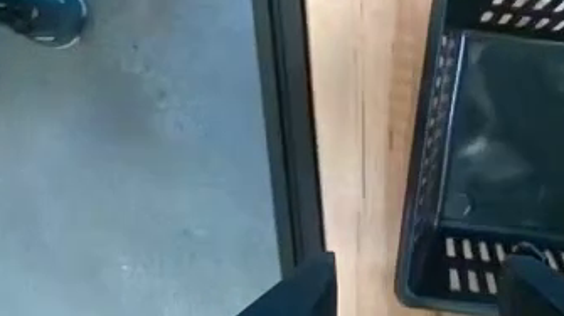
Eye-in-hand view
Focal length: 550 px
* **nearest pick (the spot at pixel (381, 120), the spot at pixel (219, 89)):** spot at pixel (381, 120)
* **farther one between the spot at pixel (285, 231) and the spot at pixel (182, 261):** spot at pixel (182, 261)
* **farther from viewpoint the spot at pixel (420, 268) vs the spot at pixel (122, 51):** spot at pixel (122, 51)
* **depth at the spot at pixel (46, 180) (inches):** 45.9
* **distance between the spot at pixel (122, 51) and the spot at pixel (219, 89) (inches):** 7.7
